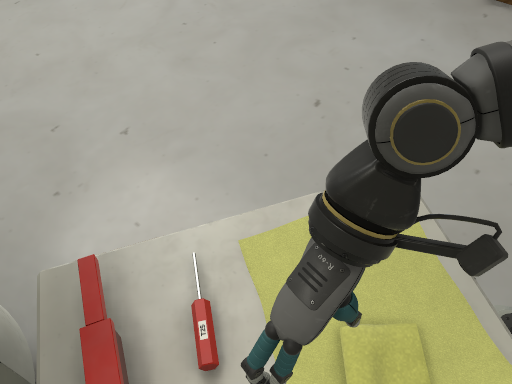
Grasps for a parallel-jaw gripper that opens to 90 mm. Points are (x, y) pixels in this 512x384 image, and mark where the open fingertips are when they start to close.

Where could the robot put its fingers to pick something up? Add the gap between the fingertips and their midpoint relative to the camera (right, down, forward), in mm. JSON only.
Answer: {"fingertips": [[187, 339], [223, 331]], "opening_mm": 48, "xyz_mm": [-66, 188, 639]}

